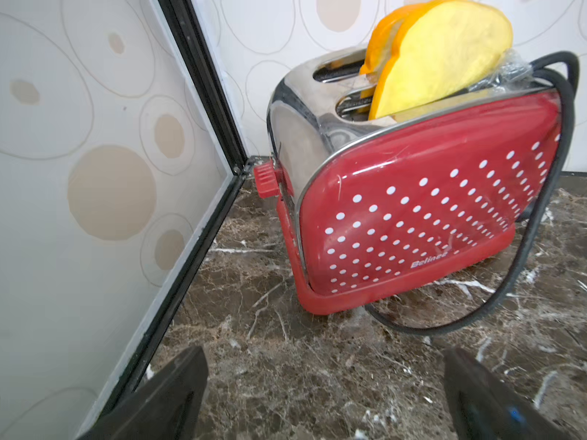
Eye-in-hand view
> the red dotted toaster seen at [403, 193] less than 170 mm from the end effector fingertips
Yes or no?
yes
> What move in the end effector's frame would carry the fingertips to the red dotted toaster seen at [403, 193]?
right by 55 mm, up by 26 mm and forward by 97 mm
